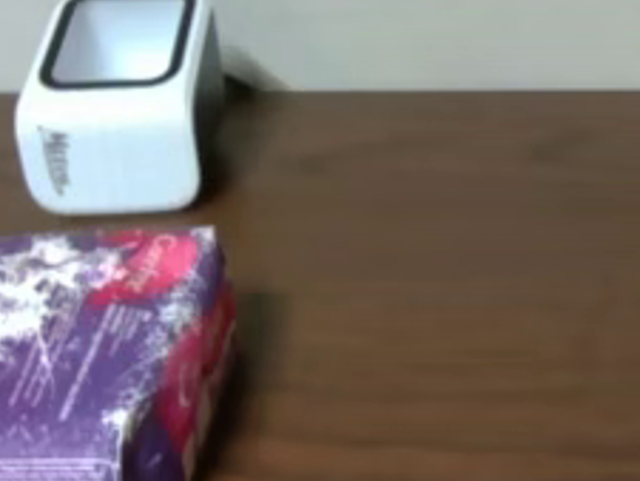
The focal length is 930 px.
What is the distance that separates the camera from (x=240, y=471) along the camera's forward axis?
1.118 ft

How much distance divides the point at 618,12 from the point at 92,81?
31.0cm

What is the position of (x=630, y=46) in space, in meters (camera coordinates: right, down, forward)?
(0.198, -0.125, 0.566)

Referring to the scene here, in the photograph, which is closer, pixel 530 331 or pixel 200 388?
pixel 200 388

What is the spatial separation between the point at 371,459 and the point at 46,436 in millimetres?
108

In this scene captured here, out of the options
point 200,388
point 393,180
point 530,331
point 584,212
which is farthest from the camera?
point 393,180

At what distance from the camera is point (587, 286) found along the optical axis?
0.404 meters

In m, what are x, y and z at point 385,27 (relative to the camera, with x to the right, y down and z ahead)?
(0.044, -0.137, 0.597)

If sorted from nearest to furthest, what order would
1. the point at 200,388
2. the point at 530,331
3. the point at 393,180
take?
the point at 200,388 → the point at 530,331 → the point at 393,180

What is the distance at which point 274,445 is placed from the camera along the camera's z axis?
1.146ft

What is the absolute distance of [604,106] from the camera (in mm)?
562

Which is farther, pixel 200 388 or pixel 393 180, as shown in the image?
pixel 393 180

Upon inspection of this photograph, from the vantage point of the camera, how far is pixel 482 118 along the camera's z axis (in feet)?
1.865

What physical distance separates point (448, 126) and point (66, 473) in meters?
0.341

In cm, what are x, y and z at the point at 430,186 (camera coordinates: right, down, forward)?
(6.1, -2.9, 50.0)

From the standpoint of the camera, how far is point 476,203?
479 mm

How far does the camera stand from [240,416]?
0.366 m

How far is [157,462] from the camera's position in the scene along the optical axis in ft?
0.993

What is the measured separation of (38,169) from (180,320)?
205 millimetres

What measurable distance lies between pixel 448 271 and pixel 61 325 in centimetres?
17.8

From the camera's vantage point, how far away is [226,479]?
339 millimetres

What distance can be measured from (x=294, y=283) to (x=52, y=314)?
0.133m
